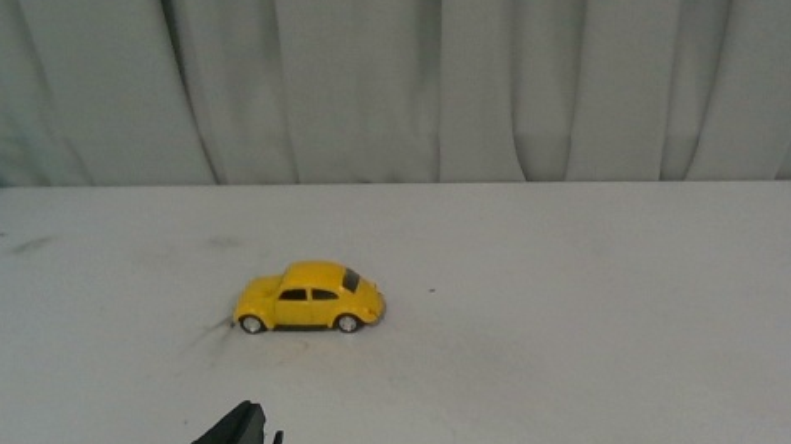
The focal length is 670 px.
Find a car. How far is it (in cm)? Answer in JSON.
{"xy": [316, 293], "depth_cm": 49.7}
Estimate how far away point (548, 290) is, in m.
0.58
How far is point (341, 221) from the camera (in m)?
0.69
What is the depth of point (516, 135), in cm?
67.4
